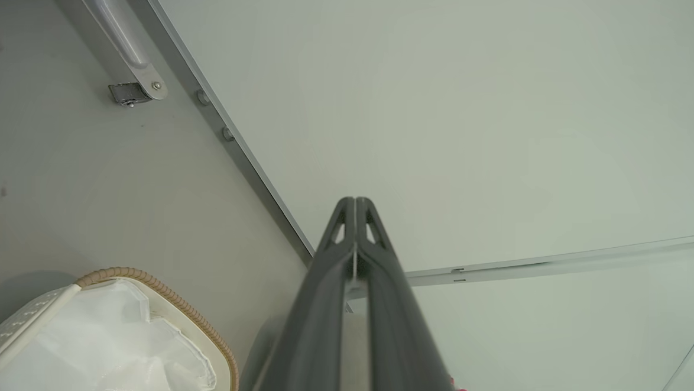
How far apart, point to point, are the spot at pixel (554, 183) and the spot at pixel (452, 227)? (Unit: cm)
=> ~24.5 centimetres
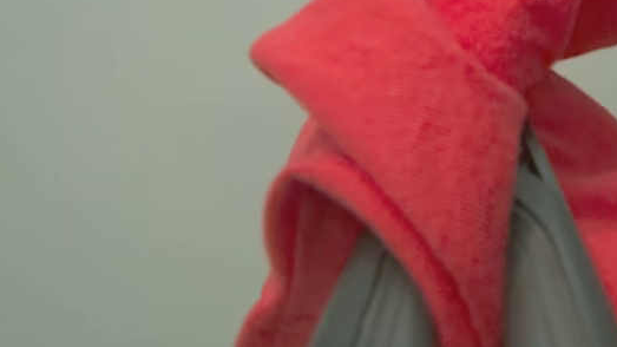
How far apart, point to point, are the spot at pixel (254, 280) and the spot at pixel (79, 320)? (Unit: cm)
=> ~13.9 centimetres
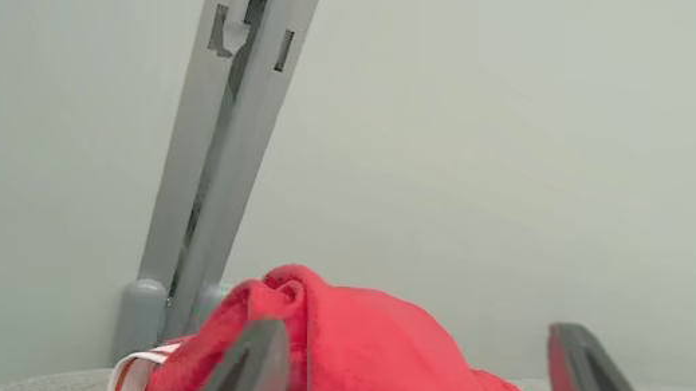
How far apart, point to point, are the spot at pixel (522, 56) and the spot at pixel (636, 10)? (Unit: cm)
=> ~12.6 centimetres
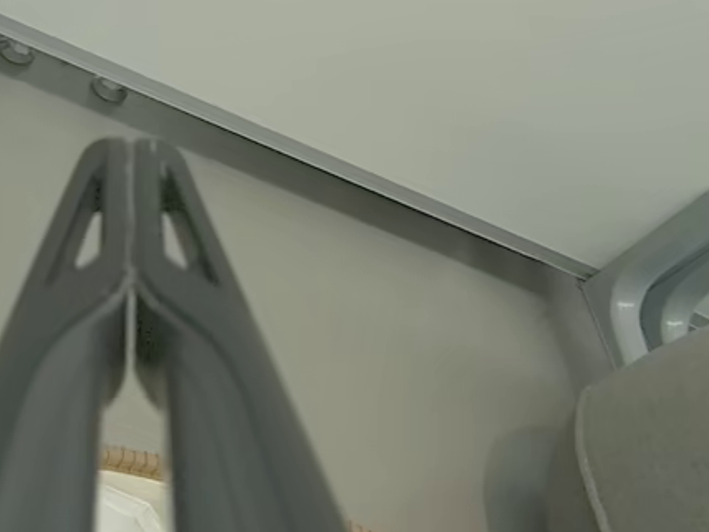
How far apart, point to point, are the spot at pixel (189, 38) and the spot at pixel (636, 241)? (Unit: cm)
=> ~52.2 centimetres
